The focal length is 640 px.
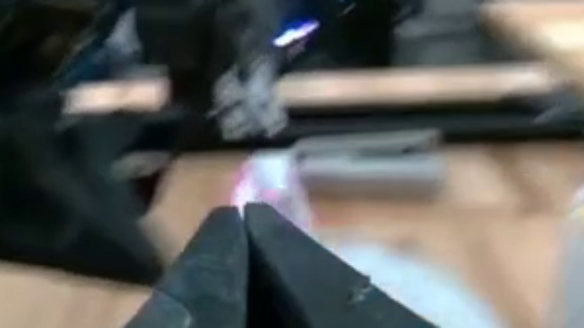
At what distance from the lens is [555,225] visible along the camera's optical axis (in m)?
0.523

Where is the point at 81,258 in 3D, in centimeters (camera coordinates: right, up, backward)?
(-7.3, -3.3, -21.2)

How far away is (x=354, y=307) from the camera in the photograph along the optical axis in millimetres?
71

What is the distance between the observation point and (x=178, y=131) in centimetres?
31.6

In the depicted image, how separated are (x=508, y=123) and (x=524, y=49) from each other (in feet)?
1.087

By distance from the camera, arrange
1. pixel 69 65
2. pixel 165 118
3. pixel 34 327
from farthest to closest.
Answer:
pixel 34 327 > pixel 165 118 > pixel 69 65

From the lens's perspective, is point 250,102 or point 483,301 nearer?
point 483,301

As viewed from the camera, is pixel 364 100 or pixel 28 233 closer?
pixel 28 233

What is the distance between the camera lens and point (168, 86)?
0.586 m

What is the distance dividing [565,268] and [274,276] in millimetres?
274

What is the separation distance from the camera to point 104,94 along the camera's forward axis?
2.349 ft

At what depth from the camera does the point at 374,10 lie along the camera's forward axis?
2477mm

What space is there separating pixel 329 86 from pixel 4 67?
1.710ft

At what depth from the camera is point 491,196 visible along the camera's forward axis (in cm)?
55.6

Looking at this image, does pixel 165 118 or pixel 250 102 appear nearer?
pixel 165 118

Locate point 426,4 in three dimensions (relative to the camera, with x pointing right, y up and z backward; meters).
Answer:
(0.666, 0.813, -3.333)

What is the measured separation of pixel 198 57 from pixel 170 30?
0.039 metres

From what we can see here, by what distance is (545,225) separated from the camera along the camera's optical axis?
20.57 inches

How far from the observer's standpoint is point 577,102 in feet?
2.185

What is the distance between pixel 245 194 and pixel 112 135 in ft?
0.802

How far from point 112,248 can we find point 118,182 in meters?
0.034

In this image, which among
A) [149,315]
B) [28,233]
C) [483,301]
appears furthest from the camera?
[483,301]

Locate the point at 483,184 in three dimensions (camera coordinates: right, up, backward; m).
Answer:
(0.157, -0.016, -0.571)
